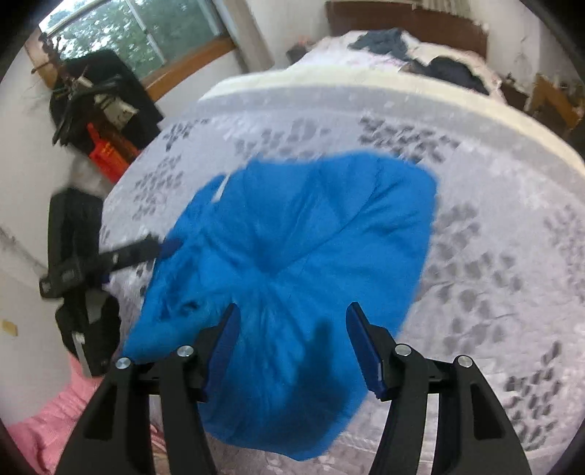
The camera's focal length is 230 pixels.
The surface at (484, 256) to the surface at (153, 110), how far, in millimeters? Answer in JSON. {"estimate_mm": 1480}
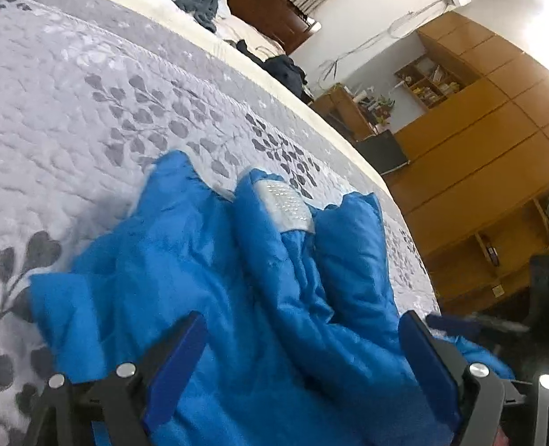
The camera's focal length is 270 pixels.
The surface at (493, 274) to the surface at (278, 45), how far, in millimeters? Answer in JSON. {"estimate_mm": 2691}
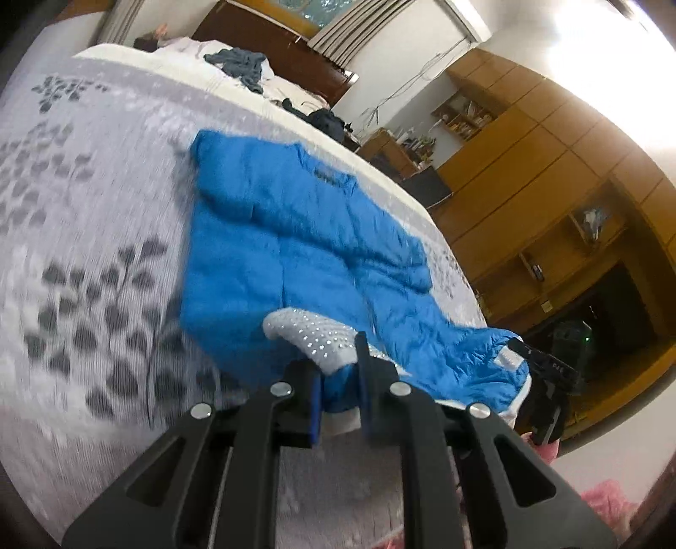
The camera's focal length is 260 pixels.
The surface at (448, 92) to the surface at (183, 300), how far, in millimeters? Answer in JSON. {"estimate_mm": 3772}
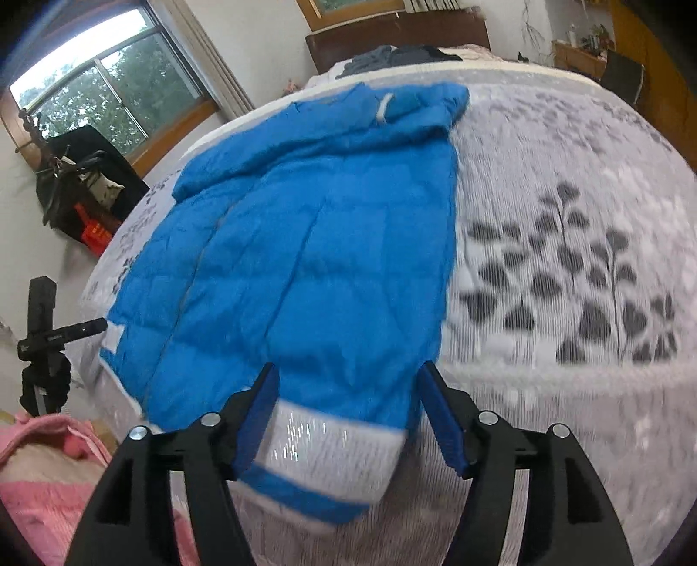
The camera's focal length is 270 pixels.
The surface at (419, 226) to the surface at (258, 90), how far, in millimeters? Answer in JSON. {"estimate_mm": 2843}
